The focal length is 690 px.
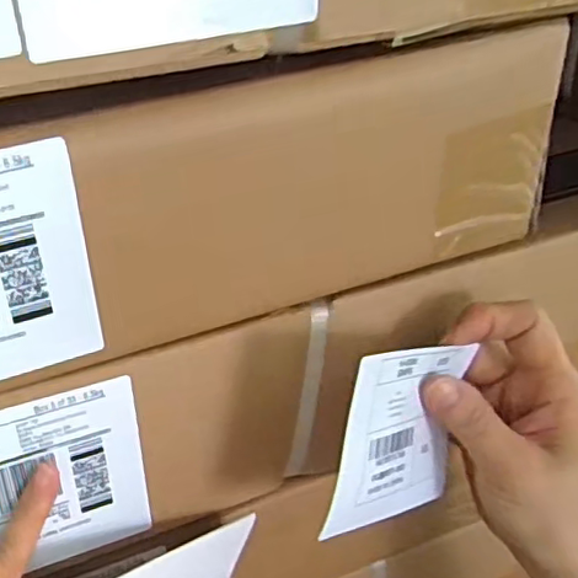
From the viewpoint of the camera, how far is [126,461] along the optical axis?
28.1 cm

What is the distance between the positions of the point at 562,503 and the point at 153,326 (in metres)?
0.196

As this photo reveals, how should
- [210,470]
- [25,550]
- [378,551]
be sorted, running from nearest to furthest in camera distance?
[25,550], [210,470], [378,551]

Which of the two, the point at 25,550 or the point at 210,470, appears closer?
the point at 25,550

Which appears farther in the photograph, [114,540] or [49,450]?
[114,540]

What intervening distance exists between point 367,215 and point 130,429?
13.3 cm

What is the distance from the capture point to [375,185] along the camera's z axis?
304mm

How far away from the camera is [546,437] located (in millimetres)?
321

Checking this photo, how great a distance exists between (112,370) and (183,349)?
3.3cm

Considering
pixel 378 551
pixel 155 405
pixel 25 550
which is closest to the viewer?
pixel 25 550

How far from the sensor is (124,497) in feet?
0.937

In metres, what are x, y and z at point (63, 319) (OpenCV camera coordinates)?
(-0.083, 0.012, 0.245)

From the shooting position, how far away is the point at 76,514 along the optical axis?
0.902 feet

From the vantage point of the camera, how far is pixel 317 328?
0.320 meters

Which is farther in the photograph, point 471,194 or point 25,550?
point 471,194

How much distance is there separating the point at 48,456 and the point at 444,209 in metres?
0.198

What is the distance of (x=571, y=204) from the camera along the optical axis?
67.2 cm

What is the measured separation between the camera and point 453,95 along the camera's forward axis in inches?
12.00

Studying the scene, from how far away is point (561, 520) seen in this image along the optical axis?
319 mm

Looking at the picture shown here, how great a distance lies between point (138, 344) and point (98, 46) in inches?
4.25

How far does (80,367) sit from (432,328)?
0.583ft

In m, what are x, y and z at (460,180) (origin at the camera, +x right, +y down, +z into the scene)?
(0.067, -0.041, 0.321)

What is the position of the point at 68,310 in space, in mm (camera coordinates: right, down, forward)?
(-81, 8, 245)
